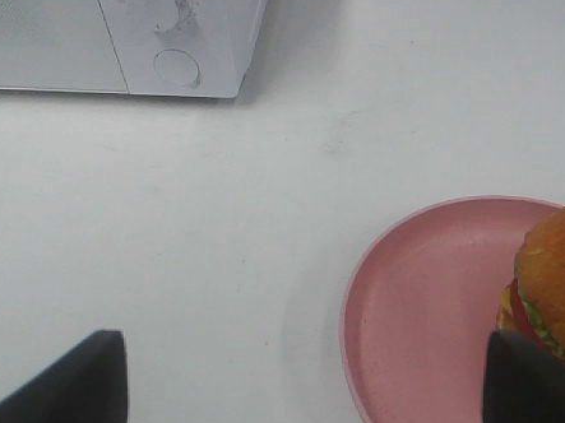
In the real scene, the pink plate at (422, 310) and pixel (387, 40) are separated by 29.9 cm, point to point.
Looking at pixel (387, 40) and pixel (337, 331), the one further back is pixel (387, 40).
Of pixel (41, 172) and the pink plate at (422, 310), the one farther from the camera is pixel (41, 172).
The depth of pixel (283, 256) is 43.5 cm.
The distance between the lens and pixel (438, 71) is 56.0 cm.
